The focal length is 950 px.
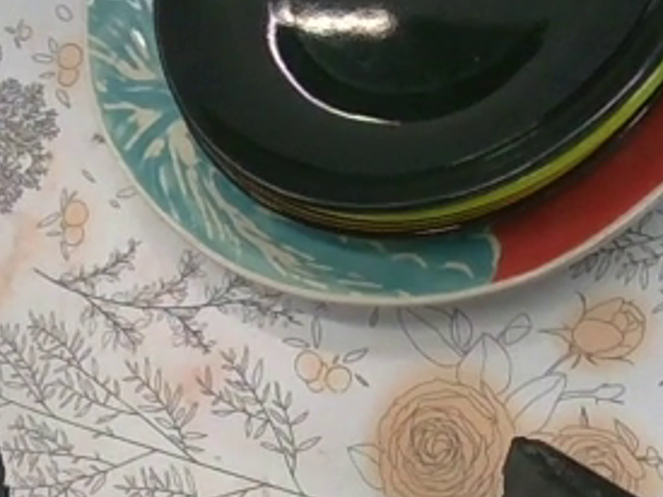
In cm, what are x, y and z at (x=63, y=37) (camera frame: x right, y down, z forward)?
(-9.8, -7.7, 35.0)

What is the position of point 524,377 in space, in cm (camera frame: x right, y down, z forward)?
(5.4, 3.7, 26.9)

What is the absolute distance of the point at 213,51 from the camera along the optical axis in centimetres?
26.5

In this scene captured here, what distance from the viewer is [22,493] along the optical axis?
31.6 cm

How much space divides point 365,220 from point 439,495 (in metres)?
0.09

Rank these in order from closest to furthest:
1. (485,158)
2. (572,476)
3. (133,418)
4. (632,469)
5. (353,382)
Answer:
(572,476), (485,158), (632,469), (353,382), (133,418)

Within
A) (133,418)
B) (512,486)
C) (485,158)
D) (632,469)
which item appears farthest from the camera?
(133,418)

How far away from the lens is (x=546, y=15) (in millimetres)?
236

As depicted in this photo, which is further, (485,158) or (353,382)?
(353,382)

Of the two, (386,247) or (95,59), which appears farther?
(95,59)

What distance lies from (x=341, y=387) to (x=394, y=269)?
0.04 m

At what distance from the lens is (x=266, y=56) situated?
0.26m

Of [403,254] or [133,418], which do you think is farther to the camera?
[133,418]

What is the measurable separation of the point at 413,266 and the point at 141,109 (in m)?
0.11

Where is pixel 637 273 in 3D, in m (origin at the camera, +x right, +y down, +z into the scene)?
(0.083, 0.007, 0.265)

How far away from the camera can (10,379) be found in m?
0.33

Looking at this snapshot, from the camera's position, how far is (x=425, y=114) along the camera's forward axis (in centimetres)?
23.9

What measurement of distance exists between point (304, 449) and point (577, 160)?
11.9 centimetres

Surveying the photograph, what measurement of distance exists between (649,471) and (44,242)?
21.3 centimetres

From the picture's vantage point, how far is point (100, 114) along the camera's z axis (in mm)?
302

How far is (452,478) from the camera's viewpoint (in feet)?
0.88

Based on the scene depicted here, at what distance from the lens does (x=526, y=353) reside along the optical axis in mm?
270

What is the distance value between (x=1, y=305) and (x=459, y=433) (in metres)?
0.17
